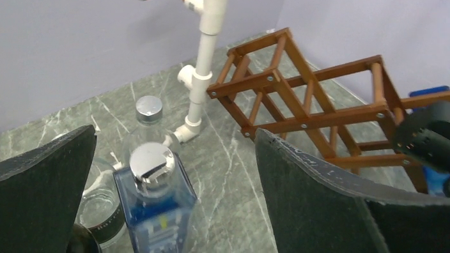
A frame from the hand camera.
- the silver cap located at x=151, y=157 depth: 21 cm.
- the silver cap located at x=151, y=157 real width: 3 cm.
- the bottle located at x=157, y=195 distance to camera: 22 cm.
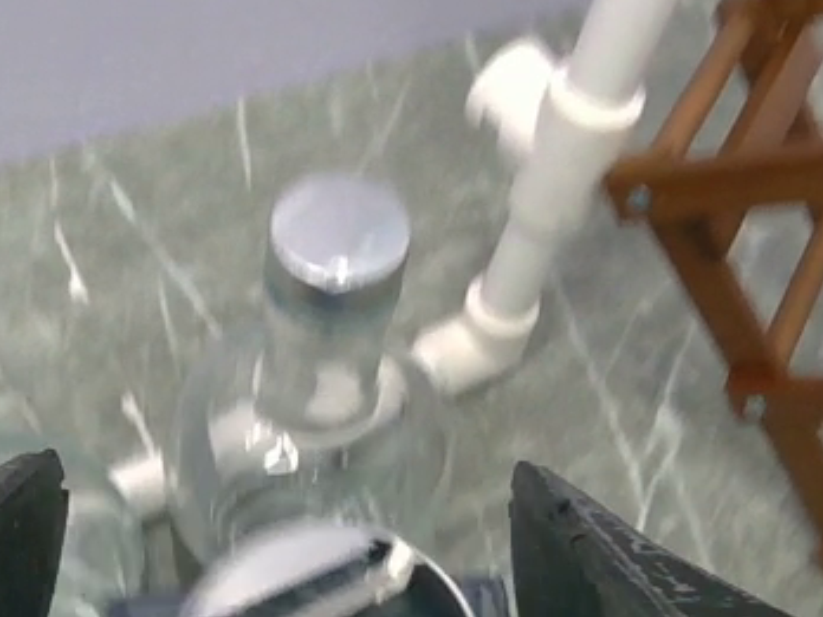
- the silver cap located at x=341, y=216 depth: 23 cm.
